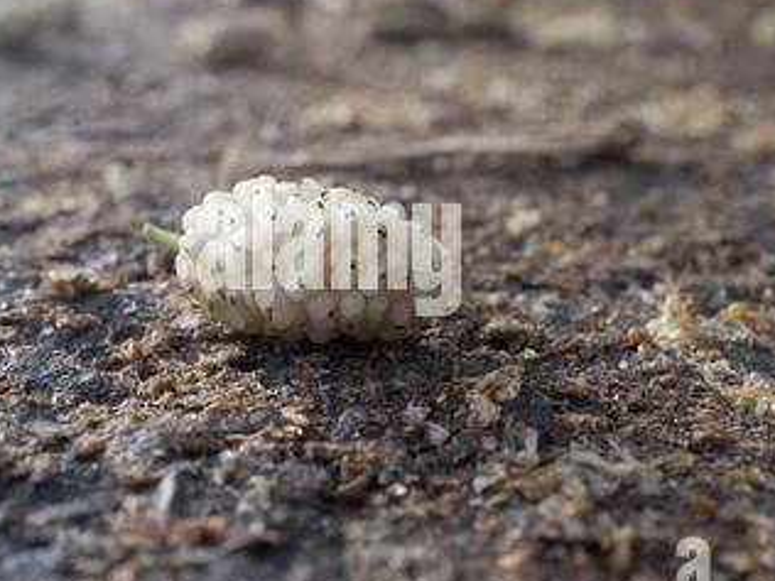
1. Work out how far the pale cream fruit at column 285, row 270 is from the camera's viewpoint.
approximately 13.9 centimetres
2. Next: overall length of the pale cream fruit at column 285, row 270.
approximately 2.5 centimetres
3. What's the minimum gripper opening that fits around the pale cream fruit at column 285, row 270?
approximately 1.3 centimetres
